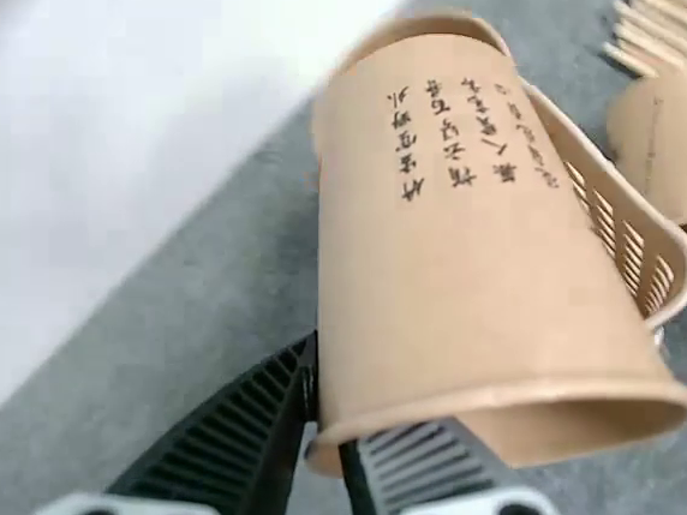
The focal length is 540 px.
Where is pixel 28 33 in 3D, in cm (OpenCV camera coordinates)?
(-18.5, -13.2, 32.0)

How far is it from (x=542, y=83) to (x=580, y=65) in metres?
0.023

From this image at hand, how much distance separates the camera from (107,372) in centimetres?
46.4

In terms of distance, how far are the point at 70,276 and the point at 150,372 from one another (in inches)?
4.58

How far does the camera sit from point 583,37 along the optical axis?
34.0 centimetres

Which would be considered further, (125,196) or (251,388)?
(125,196)

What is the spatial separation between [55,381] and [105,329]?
7.4 cm

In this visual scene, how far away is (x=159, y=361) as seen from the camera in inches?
17.30

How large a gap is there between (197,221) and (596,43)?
0.318 meters

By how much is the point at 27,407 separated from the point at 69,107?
11.83 inches

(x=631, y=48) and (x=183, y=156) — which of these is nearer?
(x=631, y=48)

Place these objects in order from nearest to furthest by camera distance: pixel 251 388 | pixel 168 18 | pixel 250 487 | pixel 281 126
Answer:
pixel 250 487 → pixel 251 388 → pixel 168 18 → pixel 281 126

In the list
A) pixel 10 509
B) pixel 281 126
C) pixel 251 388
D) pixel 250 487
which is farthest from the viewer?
pixel 10 509

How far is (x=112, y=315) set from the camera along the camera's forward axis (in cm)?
47.9

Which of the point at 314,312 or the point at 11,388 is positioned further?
the point at 11,388

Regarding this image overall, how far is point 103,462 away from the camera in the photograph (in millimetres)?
443

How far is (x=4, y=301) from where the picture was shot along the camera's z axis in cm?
45.3

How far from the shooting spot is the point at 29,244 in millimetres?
426

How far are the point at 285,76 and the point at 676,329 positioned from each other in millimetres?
329

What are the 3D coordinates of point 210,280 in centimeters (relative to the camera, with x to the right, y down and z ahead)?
(-10.7, 1.8, 43.4)

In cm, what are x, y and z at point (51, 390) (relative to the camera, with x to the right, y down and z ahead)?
(-26.8, 12.2, 49.4)

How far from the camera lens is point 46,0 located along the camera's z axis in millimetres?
313

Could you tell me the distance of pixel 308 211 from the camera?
40.4 centimetres
